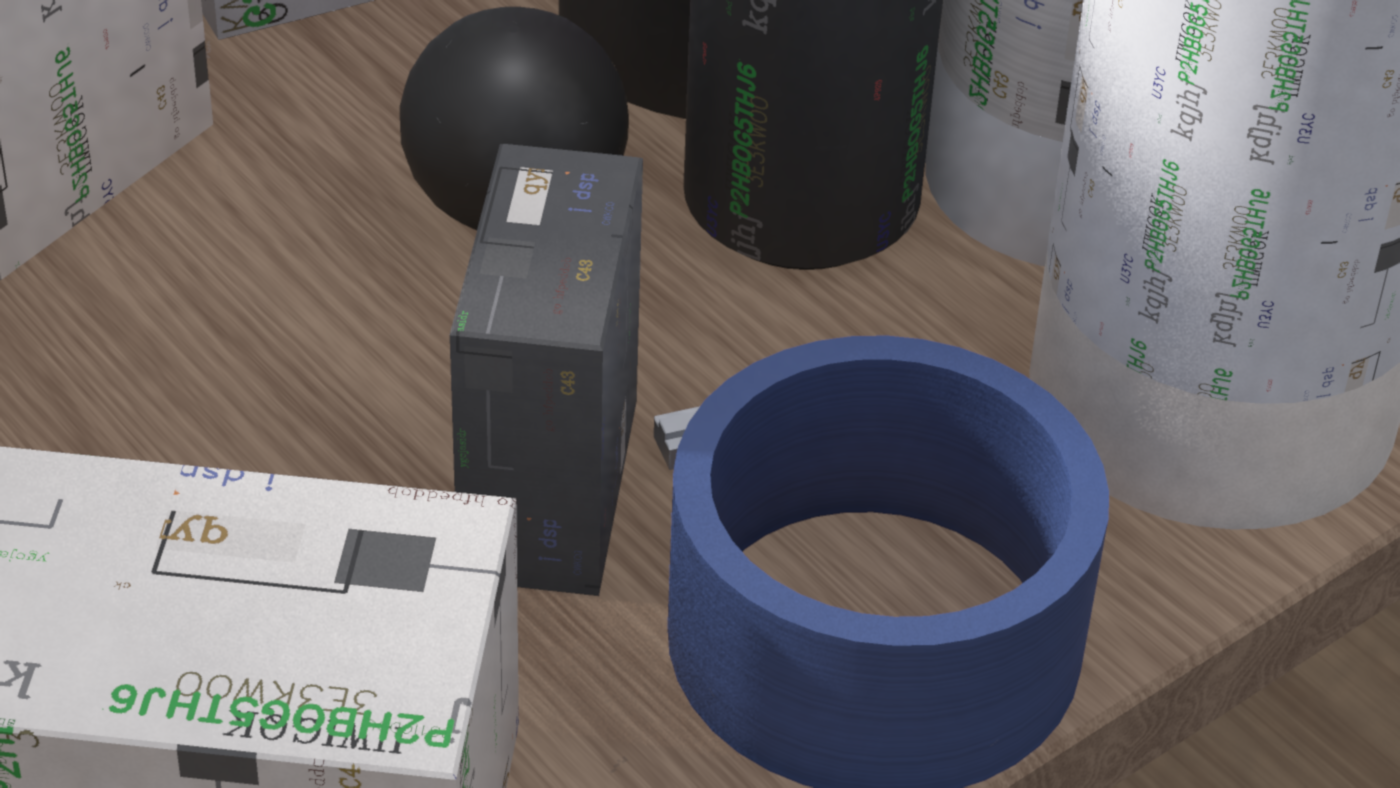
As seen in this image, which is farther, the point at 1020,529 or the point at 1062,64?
the point at 1062,64

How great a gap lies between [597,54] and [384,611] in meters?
0.209

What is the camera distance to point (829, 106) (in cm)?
71.7

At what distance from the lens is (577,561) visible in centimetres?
66.9

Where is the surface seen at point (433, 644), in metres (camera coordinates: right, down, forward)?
(-0.050, 0.047, 0.572)

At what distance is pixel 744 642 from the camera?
2.041ft

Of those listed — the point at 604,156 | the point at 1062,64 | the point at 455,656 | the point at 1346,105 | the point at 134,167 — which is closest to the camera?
the point at 455,656

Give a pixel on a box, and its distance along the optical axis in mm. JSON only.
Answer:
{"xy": [551, 355], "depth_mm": 628}

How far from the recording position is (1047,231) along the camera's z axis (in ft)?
2.480

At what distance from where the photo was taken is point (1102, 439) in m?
0.698

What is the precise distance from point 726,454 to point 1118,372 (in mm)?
93

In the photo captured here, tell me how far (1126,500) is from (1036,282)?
3.07 inches

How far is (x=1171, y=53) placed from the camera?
2.038 feet

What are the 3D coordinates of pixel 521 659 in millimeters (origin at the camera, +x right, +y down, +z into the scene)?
(-39, 58, 663)

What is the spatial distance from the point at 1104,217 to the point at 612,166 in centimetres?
10.8

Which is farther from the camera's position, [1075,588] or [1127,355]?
[1127,355]

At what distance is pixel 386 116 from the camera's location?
79.9cm

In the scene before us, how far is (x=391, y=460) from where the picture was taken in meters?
0.706
